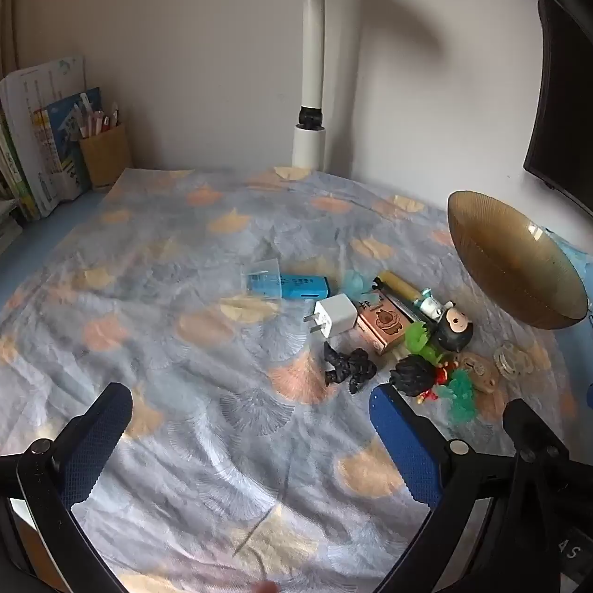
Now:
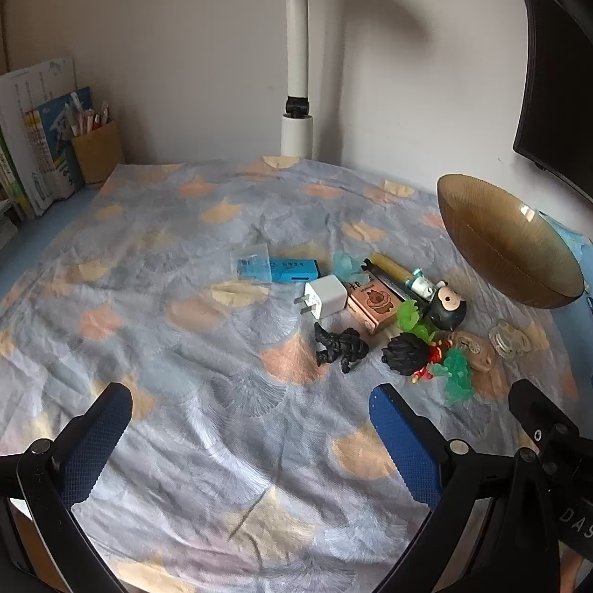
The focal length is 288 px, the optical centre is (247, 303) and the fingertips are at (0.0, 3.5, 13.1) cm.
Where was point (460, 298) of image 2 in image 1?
[467, 319]
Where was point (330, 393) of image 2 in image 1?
[337, 413]
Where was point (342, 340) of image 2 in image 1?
[351, 361]
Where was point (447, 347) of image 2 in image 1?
[452, 368]
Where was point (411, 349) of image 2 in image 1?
[418, 372]
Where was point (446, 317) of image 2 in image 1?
[453, 339]
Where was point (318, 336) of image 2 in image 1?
[327, 356]
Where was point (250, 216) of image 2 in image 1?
[259, 228]
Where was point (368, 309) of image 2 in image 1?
[377, 329]
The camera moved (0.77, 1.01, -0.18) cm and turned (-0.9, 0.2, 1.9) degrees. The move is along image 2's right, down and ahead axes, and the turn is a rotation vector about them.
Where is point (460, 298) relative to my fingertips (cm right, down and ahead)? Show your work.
In image 1: (467, 319)
Lens distortion: too large to triangulate
Estimated depth ≈ 20.6 cm
Right of the camera ≈ 19.0 cm
Down from the camera ≈ -0.5 cm
Offset = (right, down, depth) - fingertips = (19.0, -0.5, 20.6) - (0.0, 3.5, 13.1) = (19.0, -4.0, 7.5) cm
Would the fingertips close on that exact spot? no
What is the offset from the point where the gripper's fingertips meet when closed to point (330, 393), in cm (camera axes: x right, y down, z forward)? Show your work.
In image 1: (337, 413)
Lens distortion: too large to triangulate
Estimated depth ≈ 19.9 cm
Right of the camera ≈ 6.1 cm
Down from the camera ≈ 6.7 cm
Offset = (right, down, depth) - fingertips = (6.1, 6.7, 19.9) - (0.0, 3.5, 13.1) = (6.1, 3.2, 6.8) cm
Would the fingertips close on that exact spot? no
